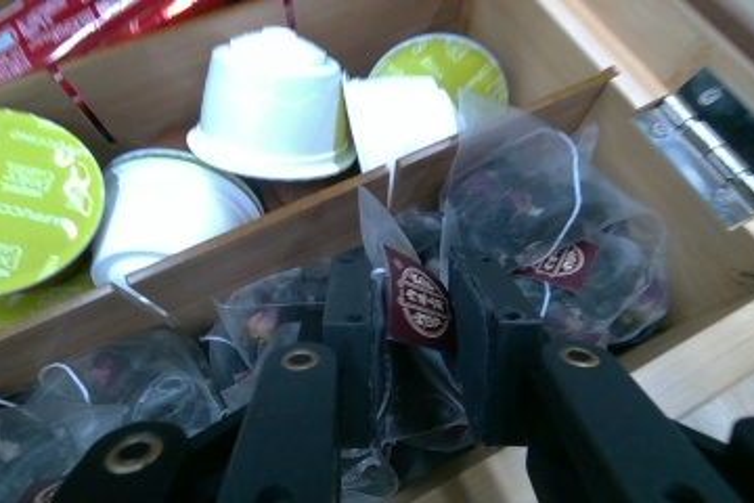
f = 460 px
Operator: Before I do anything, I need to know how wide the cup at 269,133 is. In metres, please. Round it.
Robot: 0.04 metres or so.
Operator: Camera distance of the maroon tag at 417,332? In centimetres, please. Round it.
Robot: That's 9 centimetres.
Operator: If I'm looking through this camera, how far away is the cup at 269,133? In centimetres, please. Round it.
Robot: Roughly 13 centimetres from the viewpoint.
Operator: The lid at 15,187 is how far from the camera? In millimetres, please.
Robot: The lid at 15,187 sits about 116 millimetres away.
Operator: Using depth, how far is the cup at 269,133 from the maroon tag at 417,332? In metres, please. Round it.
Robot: About 0.07 metres, straight-line.
